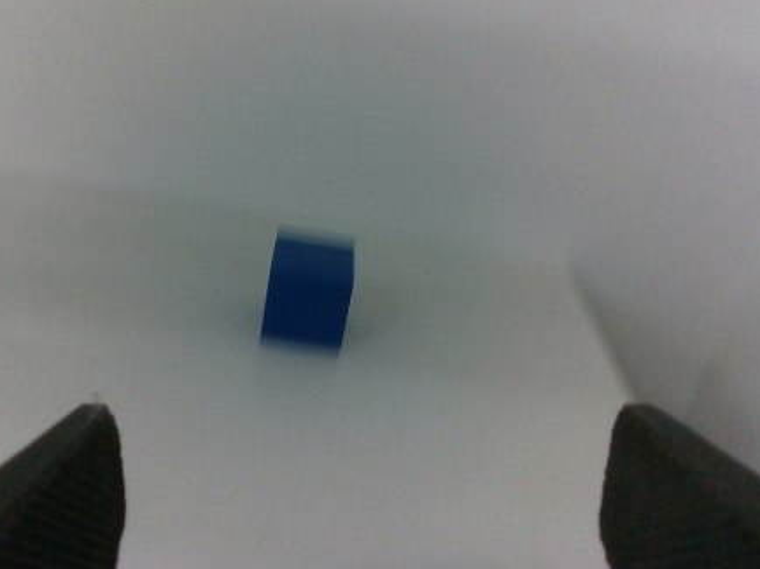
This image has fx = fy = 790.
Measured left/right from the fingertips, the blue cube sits 15 millimeters to the left.
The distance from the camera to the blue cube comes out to 470 millimeters.
